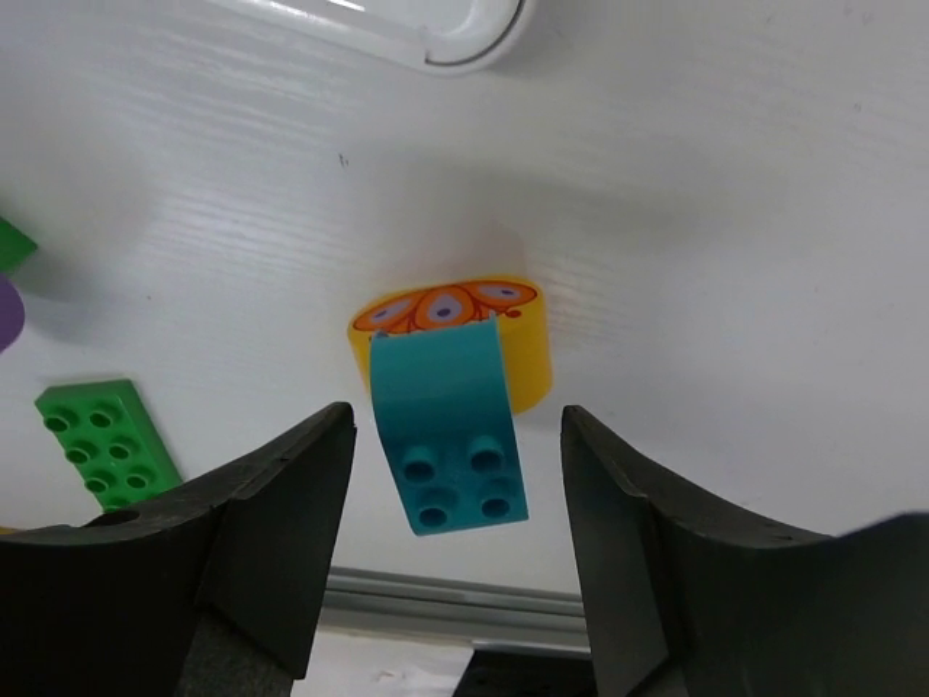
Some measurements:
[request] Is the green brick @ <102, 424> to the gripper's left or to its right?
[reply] Left.
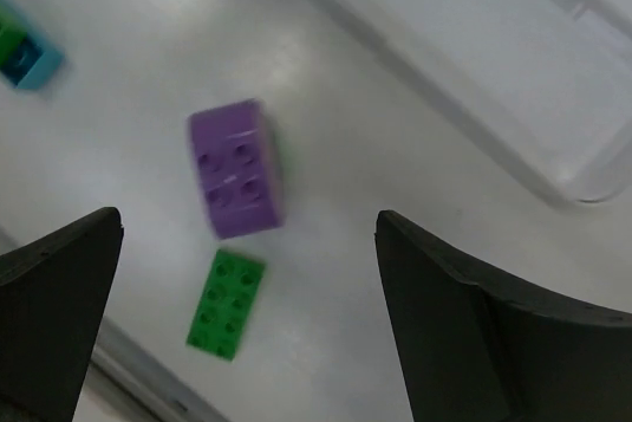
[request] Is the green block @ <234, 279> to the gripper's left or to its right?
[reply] Left.
